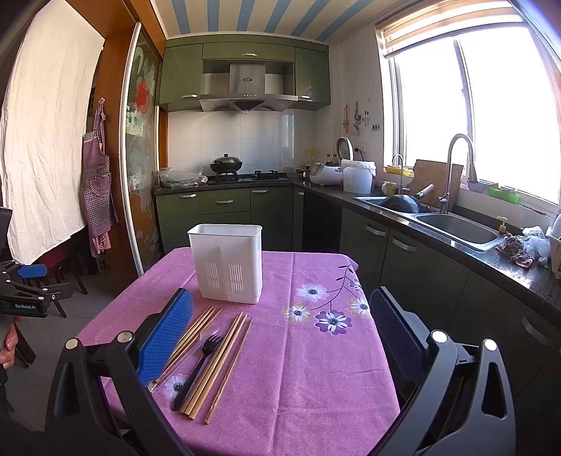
sensor-to-spot at pixel x=322, y=354 distance - 309 millimeters
the holder seen at x=228, y=263 vs the spot at pixel x=220, y=53 farther - the spot at pixel x=220, y=53
the spot at pixel x=188, y=57/the spot at pixel x=98, y=222 closer to camera - the spot at pixel x=98, y=222
nearest to cam (the spot at pixel x=425, y=190|the spot at pixel x=300, y=88) - the spot at pixel x=425, y=190
the spot at pixel x=224, y=278 camera depth - 424 millimeters
